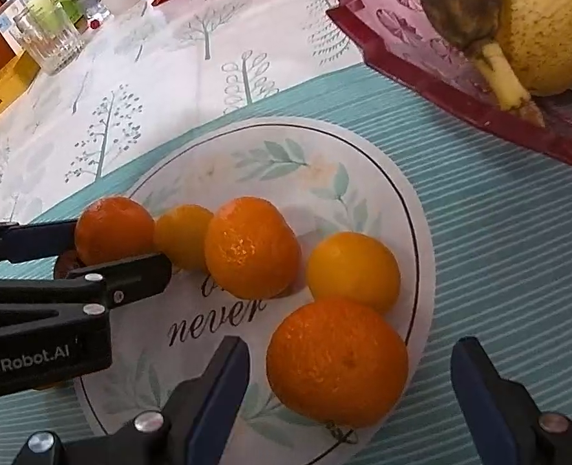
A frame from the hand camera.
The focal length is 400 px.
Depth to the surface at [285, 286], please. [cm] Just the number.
15.4

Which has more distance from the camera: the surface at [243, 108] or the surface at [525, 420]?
surface at [243, 108]

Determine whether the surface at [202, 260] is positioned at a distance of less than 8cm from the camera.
nope

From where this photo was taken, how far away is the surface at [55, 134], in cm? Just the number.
35.6

